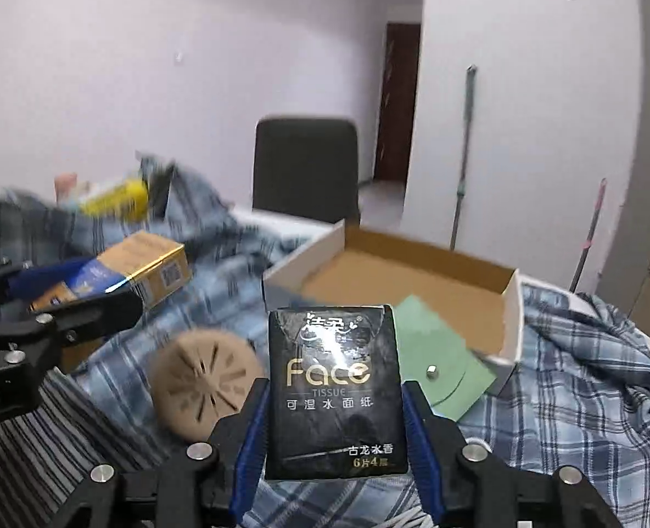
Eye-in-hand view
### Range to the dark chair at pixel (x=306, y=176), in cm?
About 114.9 centimeters

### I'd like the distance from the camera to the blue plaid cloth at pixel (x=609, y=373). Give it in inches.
About 9.3 inches

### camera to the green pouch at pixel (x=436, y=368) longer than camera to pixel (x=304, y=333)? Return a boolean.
True

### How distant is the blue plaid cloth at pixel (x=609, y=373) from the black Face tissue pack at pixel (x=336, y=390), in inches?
About 12.5 inches

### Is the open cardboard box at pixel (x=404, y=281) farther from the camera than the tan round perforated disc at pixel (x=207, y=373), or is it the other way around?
The open cardboard box

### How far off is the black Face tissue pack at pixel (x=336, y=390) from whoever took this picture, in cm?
About 10.6 centimeters

